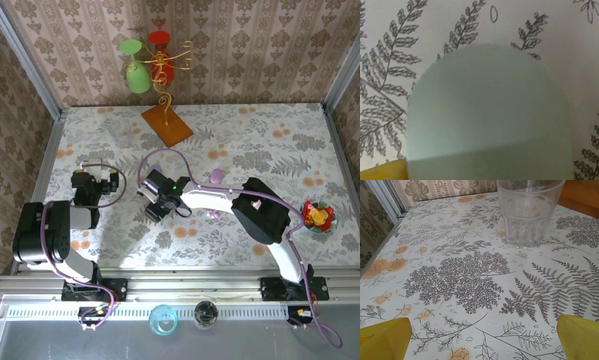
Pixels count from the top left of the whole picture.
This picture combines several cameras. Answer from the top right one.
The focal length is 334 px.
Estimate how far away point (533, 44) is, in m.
0.104
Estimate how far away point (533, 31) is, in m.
0.104
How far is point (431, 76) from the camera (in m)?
0.084
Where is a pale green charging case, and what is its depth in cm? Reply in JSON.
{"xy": [490, 141], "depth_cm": 7.9}
